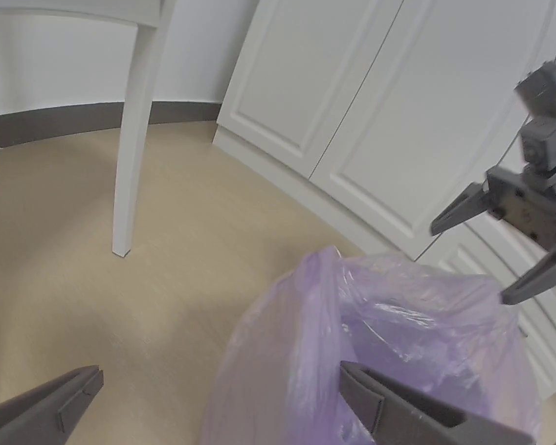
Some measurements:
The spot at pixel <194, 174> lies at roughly 0.702 m from the camera.
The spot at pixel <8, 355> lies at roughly 0.169 m from the camera.
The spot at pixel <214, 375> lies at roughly 0.309 m from the camera.
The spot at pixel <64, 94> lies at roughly 0.502 m from the camera.
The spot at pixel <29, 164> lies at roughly 0.416 m from the camera.
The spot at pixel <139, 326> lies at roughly 0.305 m from the camera.
